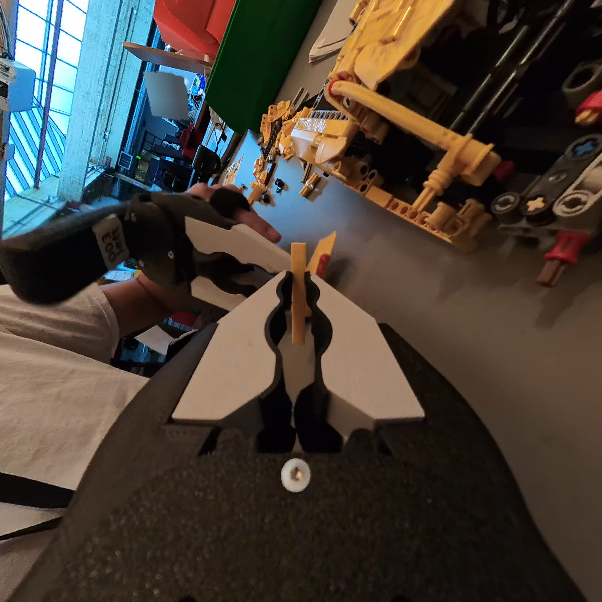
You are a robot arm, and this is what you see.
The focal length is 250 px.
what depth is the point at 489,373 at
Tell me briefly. It's roughly 94mm from the lens.
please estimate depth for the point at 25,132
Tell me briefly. It's 4514mm away.
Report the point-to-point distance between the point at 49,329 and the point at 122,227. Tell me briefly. Roughly 238mm in a straight line.
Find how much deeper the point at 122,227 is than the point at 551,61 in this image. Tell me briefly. The gap is 132mm.
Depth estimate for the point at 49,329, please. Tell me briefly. Close to 330mm.
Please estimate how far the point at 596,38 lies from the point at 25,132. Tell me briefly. Roughly 7312mm in a straight line.
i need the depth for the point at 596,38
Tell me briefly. Depth: 68mm.
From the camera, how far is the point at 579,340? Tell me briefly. 78mm.
